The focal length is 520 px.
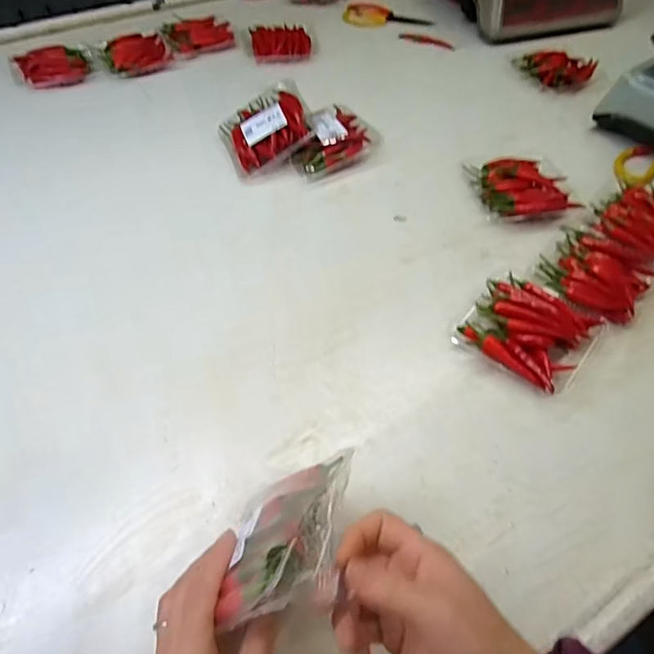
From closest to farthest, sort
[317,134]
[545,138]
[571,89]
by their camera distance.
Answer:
[317,134] → [545,138] → [571,89]

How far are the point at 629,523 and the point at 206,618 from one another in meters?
0.345

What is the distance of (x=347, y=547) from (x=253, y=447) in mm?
181

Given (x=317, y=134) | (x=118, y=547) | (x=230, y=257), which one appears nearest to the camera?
(x=118, y=547)

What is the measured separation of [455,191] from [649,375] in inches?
12.47

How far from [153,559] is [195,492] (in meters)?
0.059

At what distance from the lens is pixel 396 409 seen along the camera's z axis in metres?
0.490

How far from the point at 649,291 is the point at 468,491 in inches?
13.02

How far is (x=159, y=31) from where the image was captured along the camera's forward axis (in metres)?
0.938

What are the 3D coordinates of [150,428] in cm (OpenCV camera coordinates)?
(-16.1, 9.2, 47.2)

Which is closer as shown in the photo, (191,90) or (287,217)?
(287,217)

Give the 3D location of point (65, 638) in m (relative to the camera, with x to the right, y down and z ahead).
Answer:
(-0.189, 0.226, 0.377)

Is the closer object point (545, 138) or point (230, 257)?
point (230, 257)

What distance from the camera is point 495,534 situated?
1.392 ft

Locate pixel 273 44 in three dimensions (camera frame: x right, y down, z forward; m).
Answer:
(-0.095, -0.501, 0.923)

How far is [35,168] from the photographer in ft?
2.510

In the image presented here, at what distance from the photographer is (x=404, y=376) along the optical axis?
507 mm

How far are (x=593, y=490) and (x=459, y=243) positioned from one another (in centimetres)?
30.9

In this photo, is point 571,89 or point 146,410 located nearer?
point 146,410

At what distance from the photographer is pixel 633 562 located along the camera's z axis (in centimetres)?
41.0

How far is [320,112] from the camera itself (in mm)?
744

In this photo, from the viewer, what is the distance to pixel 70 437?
0.457 metres

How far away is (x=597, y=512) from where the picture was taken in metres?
0.437
